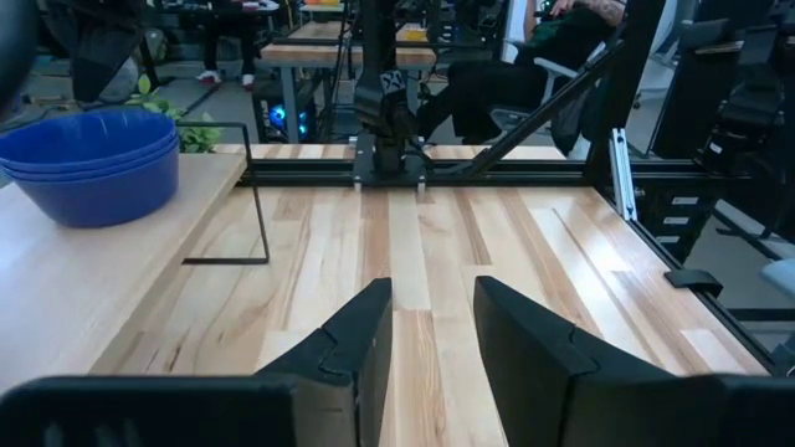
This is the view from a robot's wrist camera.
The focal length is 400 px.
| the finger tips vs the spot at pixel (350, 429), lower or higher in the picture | higher |
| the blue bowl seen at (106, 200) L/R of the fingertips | left |
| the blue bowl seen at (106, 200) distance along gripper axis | 19 cm |
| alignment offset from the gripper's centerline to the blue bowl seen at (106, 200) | 23 cm left; 3 cm down |
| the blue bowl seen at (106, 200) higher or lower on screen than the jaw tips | higher |
